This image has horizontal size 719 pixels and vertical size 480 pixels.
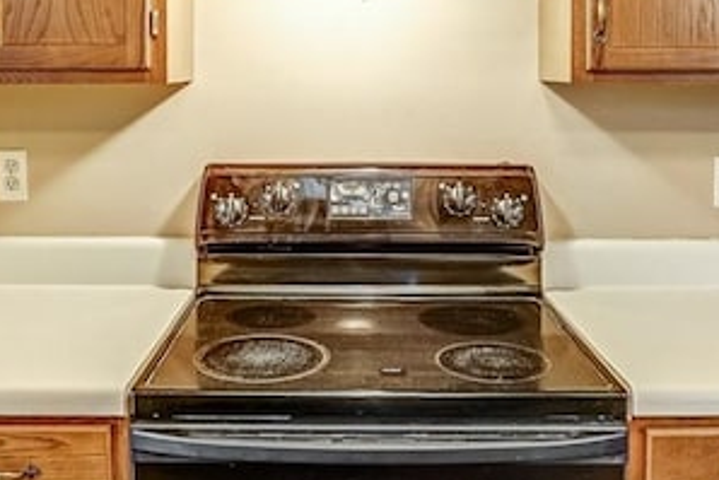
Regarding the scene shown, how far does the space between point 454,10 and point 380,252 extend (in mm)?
515

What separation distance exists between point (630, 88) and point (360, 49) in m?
0.55

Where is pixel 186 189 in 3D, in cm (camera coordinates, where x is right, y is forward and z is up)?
(-35, 248, 10)

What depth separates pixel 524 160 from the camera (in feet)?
8.05

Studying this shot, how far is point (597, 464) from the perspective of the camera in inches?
67.3

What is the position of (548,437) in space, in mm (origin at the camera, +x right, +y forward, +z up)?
(267, 1701, -278)

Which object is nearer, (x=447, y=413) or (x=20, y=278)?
(x=447, y=413)

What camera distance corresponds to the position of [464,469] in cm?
170

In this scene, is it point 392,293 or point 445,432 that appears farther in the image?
point 392,293

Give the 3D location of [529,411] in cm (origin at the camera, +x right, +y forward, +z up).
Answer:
(24, 172, -24)

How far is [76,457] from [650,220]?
1.28 m

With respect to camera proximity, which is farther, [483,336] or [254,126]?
[254,126]

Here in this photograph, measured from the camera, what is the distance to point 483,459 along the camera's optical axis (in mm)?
1697

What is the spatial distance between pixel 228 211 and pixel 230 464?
2.56ft

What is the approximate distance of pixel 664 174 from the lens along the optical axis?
2451 mm

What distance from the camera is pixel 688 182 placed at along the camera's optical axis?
245cm

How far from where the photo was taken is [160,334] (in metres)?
2.07

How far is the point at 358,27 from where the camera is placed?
244 cm

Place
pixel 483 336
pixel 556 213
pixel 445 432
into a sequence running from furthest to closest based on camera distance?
1. pixel 556 213
2. pixel 483 336
3. pixel 445 432

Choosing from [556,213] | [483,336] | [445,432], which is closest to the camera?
[445,432]

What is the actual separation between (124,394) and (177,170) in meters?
0.82

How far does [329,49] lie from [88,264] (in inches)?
25.7

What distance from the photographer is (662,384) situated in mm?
1735
